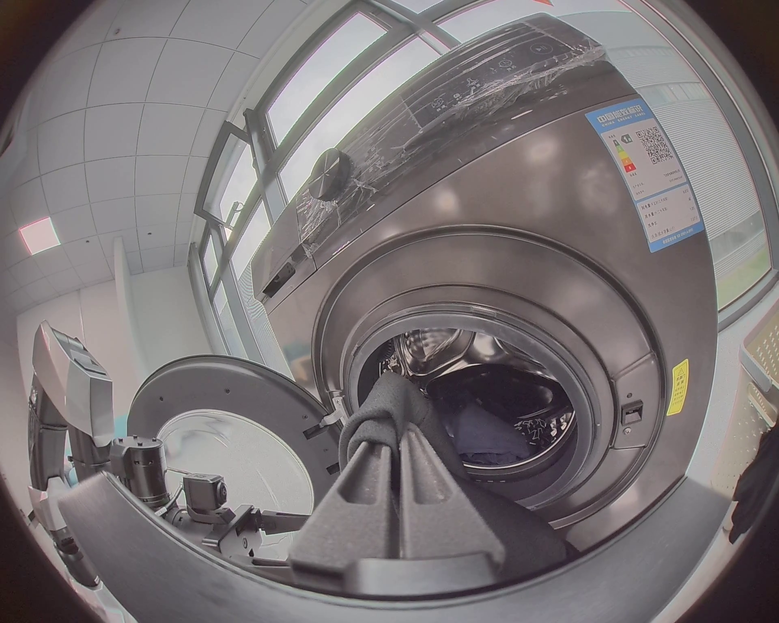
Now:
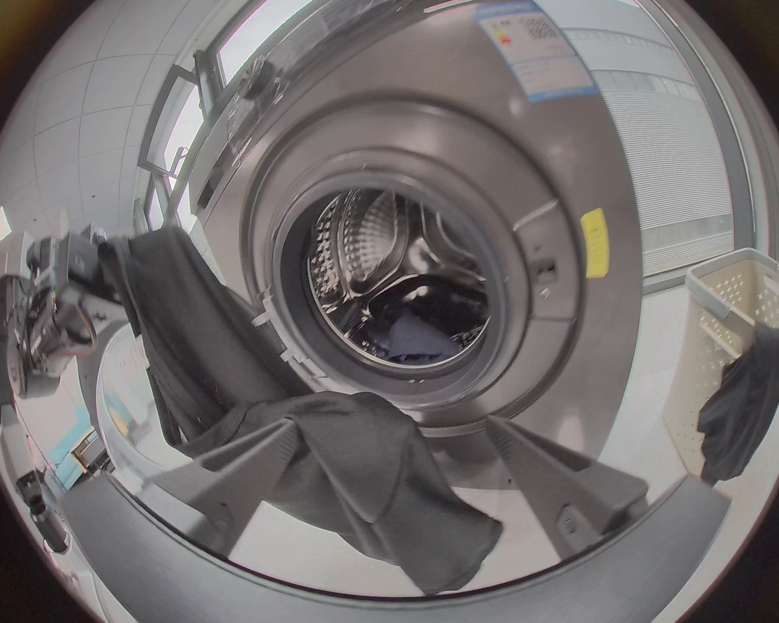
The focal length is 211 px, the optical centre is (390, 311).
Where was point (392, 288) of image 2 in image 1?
[454, 373]
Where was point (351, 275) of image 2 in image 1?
[411, 357]
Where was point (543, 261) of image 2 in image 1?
[632, 404]
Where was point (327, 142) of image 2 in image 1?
[423, 272]
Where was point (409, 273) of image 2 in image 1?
[474, 360]
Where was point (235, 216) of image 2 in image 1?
[307, 320]
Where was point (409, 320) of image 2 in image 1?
[475, 412]
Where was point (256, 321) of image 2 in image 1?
[326, 420]
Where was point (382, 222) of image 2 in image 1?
hidden
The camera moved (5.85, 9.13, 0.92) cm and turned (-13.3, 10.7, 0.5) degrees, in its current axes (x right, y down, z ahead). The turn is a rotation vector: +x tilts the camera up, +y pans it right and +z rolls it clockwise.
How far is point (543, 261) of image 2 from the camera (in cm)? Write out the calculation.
Match in image 1: (632, 404)
Lens distortion: too large to triangulate
Estimated depth ≈ 15.2 cm
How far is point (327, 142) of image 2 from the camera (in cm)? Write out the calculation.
Match in image 1: (423, 272)
Lens distortion: too large to triangulate
Estimated depth ≈ 17.5 cm
